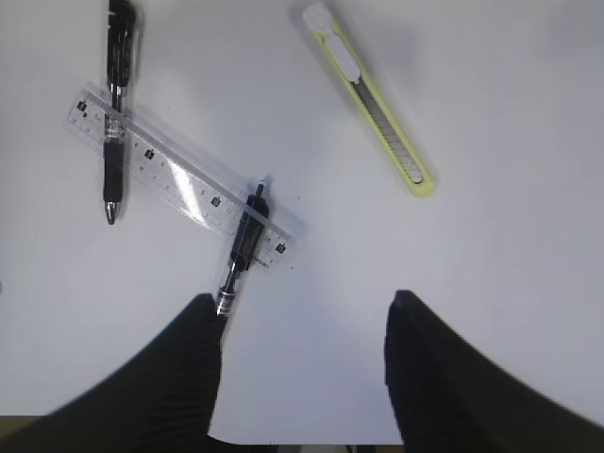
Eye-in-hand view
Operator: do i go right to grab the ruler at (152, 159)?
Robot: no
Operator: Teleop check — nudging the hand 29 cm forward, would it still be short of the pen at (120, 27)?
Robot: no
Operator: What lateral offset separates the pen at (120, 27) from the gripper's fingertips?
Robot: Maybe 10 cm to the left.
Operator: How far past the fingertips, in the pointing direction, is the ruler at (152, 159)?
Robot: Approximately 18 cm.
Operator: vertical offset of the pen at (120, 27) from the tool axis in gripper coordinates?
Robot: Shift 6 cm up.
